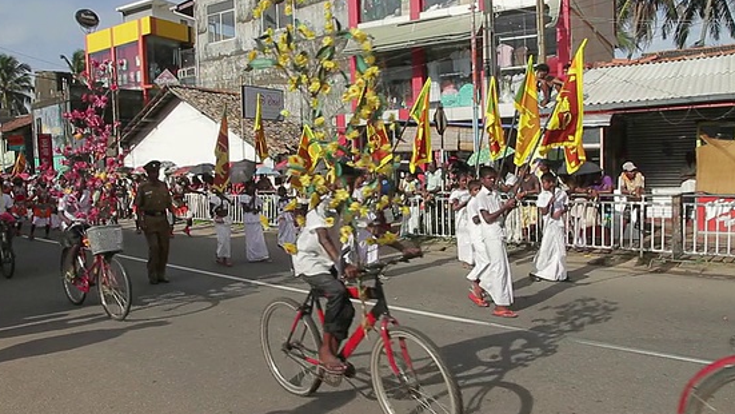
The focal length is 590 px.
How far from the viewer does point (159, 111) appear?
88.1ft

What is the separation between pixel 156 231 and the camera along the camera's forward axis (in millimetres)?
9162

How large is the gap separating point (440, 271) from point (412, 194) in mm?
3759

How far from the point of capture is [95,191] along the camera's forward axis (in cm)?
785

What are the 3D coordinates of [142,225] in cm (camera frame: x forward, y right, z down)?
(929, -354, 28)

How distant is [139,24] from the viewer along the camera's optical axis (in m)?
35.6

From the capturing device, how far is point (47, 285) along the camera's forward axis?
9547 mm

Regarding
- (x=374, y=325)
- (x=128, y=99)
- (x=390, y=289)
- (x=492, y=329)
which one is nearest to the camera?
(x=374, y=325)

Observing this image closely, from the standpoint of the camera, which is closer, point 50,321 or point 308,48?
point 308,48

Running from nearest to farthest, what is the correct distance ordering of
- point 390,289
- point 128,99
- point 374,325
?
point 374,325
point 390,289
point 128,99

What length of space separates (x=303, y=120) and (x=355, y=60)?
1.82 feet

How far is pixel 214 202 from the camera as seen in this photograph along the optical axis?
11.7m

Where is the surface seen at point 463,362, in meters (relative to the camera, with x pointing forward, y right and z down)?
(5.14, 0.83, 1.35)

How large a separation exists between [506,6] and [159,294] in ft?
48.5

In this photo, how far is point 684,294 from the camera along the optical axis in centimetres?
769

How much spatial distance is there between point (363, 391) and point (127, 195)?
65.1 ft

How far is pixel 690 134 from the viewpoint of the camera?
14.4 m

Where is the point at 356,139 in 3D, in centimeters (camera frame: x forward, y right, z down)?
(425, -8, -48)

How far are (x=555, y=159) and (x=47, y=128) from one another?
102 feet

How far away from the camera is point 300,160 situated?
3.98 meters

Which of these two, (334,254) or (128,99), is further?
(128,99)

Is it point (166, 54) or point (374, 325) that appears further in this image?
point (166, 54)

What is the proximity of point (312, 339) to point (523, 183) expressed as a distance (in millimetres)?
6917
